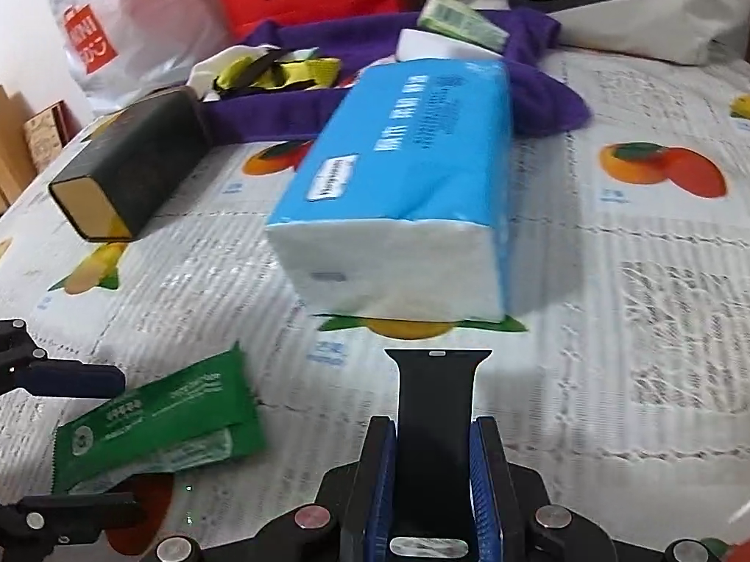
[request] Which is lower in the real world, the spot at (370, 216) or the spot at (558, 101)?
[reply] the spot at (558, 101)
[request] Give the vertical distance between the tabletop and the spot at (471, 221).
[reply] 5.2 cm
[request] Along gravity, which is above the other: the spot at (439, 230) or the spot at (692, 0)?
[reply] the spot at (692, 0)
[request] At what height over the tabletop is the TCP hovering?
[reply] 2.7 cm
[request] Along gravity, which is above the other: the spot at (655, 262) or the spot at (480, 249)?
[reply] the spot at (480, 249)
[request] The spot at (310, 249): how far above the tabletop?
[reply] 4.2 cm
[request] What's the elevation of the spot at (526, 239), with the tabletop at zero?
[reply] 0.0 cm
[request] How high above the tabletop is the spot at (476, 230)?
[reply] 5.0 cm
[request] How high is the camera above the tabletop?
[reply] 15.0 cm
